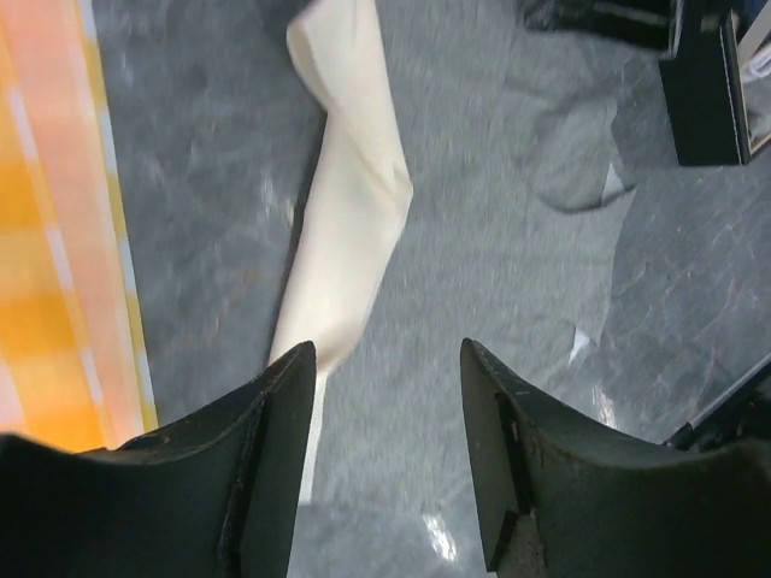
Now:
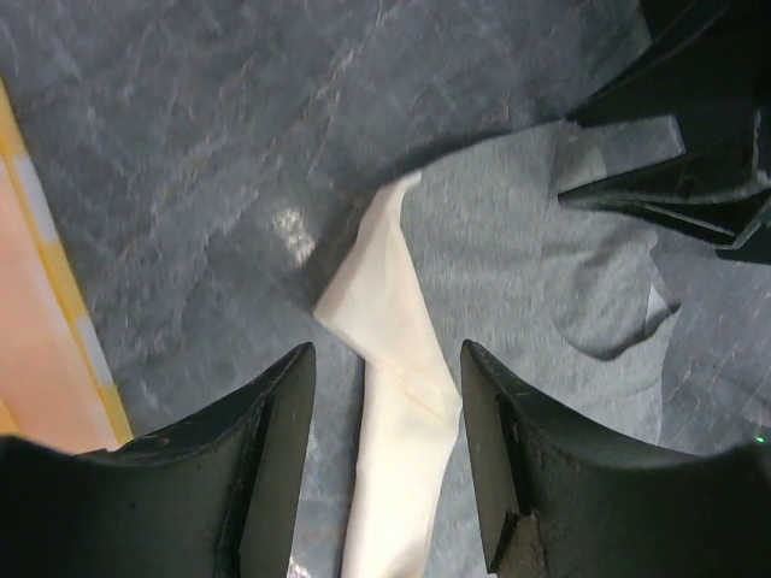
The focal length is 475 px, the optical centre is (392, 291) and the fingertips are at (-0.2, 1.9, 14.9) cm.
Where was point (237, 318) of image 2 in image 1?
[217, 30]
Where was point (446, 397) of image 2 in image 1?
[397, 175]
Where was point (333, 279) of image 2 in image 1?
[307, 11]
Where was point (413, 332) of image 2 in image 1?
[373, 95]
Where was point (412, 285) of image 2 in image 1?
[378, 52]
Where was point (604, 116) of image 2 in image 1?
out of view
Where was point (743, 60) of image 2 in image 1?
out of view
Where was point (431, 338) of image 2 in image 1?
[389, 108]
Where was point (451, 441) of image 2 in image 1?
[397, 227]
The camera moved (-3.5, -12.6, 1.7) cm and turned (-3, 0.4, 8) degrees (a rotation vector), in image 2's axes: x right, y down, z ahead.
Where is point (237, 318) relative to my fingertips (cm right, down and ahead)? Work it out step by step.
In image 1: (217, 30)
Lens distortion: small
With the camera's turn undone = (217, 30) rotated by (3, -0.4, -8) degrees = (170, 24)
Disparity in y = 24 - 318 = -294 px
Pixels from centre = 24 - 291 = -267 px
Depth = (focal length · move down - pixels from centre · move ahead) / disparity = (475 · (-12.6) - (-267) · 1.7) / (-294) = (-5985 - (-453.9)) / (-294) = -5531.1 / (-294) = 18.8 cm
Right of the camera = (x - centre x) · depth / focal length = (237 - 392) · 18.8 / 475 = -6.1 cm
Down from the camera = (y - centre y) · depth / focal length = (318 - 291) · 18.8 / 475 = 1.1 cm
From the fingertips = (right, down, depth) - fingertips = (-6.1, 1.1, 18.8) - (-0.2, 1.9, 14.9) = (-5.9, -0.8, 3.9) cm
Between the fingers? no
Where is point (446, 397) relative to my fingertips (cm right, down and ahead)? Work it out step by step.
In image 1: (397, 175)
Lens distortion: small
With the camera's turn undone = (397, 175) rotated by (3, -0.4, -8) degrees = (376, 149)
Disparity in y = 149 - 397 = -248 px
Pixels from centre = 149 - 291 = -142 px
Depth = (focal length · move down - pixels from centre · move ahead) / disparity = (475 · (-12.6) - (-142) · 1.7) / (-248) = (-5985 - (-241.4)) / (-248) = -5743.6 / (-248) = 23.2 cm
Right of the camera = (x - centre x) · depth / focal length = (446 - 392) · 23.2 / 475 = 2.6 cm
Down from the camera = (y - centre y) · depth / focal length = (397 - 291) · 23.2 / 475 = 5.2 cm
From the fingertips = (right, down, depth) - fingertips = (2.6, 5.2, 23.2) - (-0.2, 1.9, 14.9) = (2.8, 3.3, 8.3) cm
Between the fingers? no
